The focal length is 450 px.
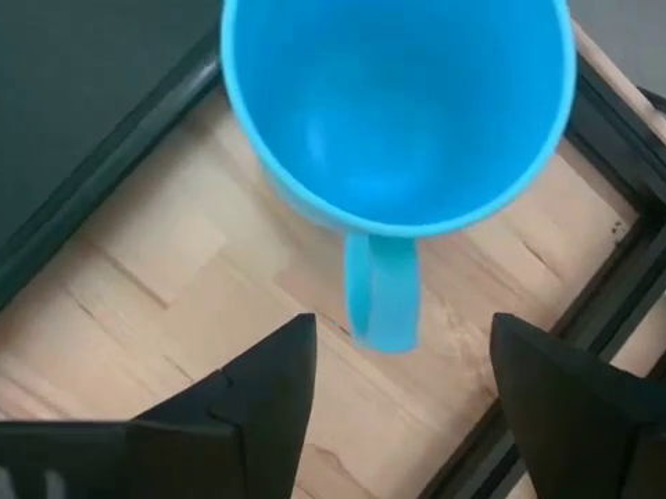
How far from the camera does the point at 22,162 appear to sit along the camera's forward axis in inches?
7.10

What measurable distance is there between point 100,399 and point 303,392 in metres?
0.131

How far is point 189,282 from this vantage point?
0.187 m

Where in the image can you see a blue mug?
[394, 112]

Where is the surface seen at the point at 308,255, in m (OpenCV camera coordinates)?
(-0.010, 0.003, 0.193)

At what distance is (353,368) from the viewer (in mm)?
195

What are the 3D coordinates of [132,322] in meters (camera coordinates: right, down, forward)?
(-0.080, 0.029, 0.185)

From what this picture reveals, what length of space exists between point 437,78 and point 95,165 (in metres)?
0.128

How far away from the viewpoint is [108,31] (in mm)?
184

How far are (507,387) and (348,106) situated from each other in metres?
0.133

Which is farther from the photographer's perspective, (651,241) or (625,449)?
(651,241)

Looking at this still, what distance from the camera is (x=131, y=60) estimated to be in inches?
7.26

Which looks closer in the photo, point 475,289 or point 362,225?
point 362,225

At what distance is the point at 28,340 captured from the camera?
18.1 cm

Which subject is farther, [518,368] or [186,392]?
[518,368]

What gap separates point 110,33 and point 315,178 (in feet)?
0.325

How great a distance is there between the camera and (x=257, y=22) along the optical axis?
0.368ft

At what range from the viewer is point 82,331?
0.601 ft
